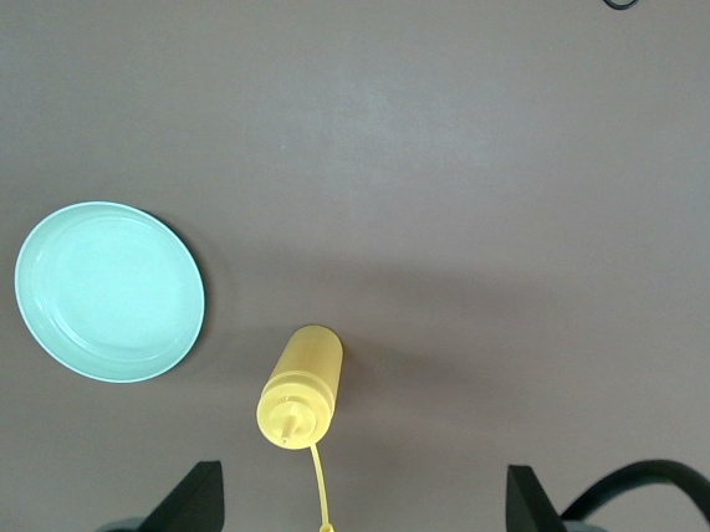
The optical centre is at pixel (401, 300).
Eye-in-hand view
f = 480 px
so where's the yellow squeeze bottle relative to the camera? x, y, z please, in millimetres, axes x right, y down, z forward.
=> (-86, 78, 409)
